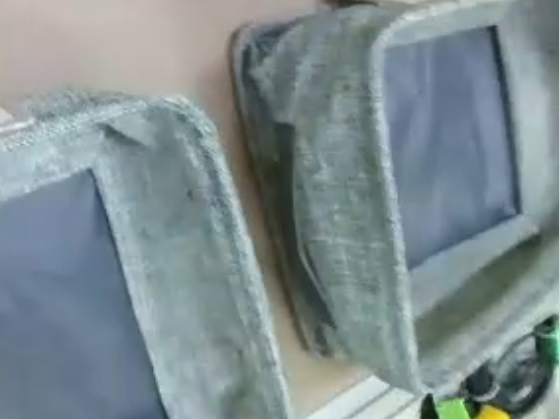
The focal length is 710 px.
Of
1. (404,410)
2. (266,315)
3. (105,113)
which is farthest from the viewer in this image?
(404,410)

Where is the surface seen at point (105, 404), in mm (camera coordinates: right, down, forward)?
(-96, 108, 379)

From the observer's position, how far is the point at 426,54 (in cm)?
51.3

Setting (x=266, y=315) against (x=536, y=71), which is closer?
(x=266, y=315)

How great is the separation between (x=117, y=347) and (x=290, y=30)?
205 millimetres

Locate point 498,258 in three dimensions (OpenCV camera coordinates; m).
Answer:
(0.177, 0.038, 0.556)

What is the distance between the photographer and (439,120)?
20.66 inches

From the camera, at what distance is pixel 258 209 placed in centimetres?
44.1

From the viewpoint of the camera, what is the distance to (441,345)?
1.475 feet

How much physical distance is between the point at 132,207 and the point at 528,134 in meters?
0.353

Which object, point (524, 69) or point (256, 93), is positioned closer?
point (256, 93)

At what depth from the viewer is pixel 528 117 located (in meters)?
0.571

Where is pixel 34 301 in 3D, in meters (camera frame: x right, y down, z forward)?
(-0.127, 0.048, 0.354)

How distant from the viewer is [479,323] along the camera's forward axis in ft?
1.525

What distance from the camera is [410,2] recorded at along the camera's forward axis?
16.05 inches

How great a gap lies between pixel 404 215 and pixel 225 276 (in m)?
0.180

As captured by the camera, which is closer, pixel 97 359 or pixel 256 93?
pixel 97 359

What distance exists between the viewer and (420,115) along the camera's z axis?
51.2cm

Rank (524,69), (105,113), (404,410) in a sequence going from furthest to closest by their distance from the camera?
(404,410) > (524,69) > (105,113)

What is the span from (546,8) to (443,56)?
101 mm

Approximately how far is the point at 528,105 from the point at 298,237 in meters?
0.276

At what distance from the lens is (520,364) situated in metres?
0.830

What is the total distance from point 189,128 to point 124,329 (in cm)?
12.5
